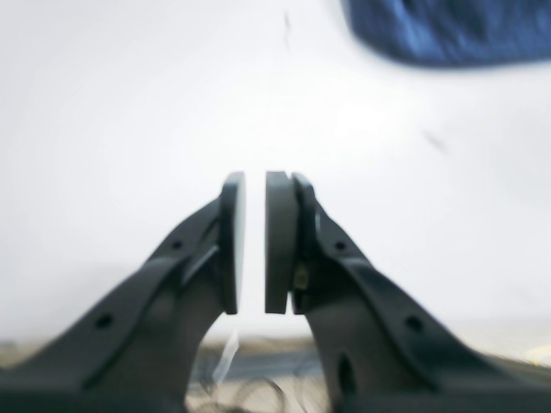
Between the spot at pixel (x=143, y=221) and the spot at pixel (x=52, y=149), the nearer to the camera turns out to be the spot at pixel (x=143, y=221).
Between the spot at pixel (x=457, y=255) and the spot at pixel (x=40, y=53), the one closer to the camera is the spot at pixel (x=457, y=255).
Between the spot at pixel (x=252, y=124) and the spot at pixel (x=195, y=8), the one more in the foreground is the spot at pixel (x=252, y=124).
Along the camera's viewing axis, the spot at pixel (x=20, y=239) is 206 mm out.
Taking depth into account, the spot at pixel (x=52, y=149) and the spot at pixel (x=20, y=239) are 65 mm apart.
